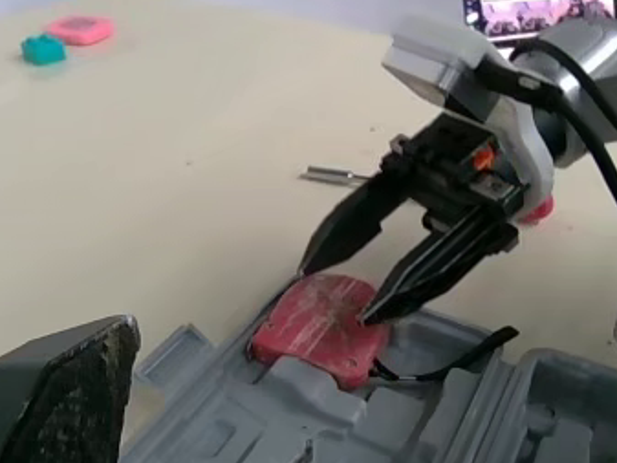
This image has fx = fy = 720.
Q1. Seen from the camera, which is farther off, pixel (213, 346) or pixel (216, 445)?
A1. pixel (213, 346)

Q2. How far away from the viewer does pixel (30, 405) sit (cm)?
A2. 6.8 cm

Q3. Are the camera and pixel (248, 445) separated by more than 60 cm? True or false?
A3. false

Q4. Guess how far pixel (449, 388) is from the lens. [cm]
A4. 31.4 cm

Q5. What distance is pixel (216, 436) from the camera at (cm)?
A5. 29.7 cm

Q6. Can you tell how far pixel (531, 383) is from the camera (cm)?
A6. 32.5 cm

